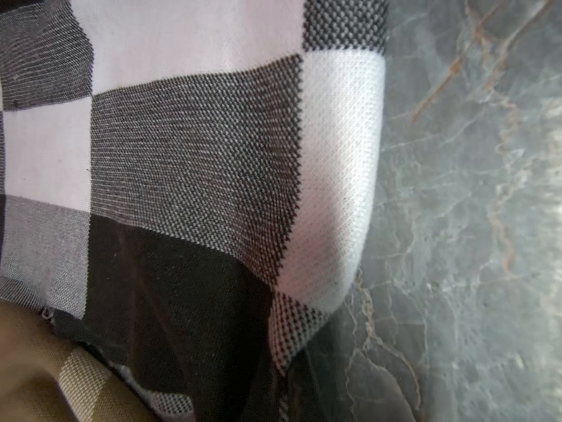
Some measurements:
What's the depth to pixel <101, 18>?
The camera is 14.4 cm from pixel <101, 18>.
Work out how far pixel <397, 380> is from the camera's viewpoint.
8.8 cm or so.
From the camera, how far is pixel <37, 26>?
Close to 17.9 cm.
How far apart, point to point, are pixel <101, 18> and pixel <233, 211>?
Estimated: 14.7 cm.
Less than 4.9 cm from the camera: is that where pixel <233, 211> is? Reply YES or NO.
NO
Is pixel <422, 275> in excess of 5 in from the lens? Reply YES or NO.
NO
